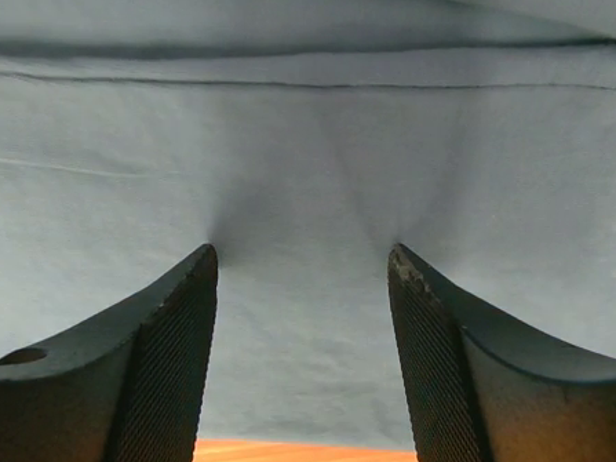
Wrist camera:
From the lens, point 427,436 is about 11 cm away.
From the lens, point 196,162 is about 14 cm away.
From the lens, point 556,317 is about 16 cm away.
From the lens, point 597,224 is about 14 cm away.
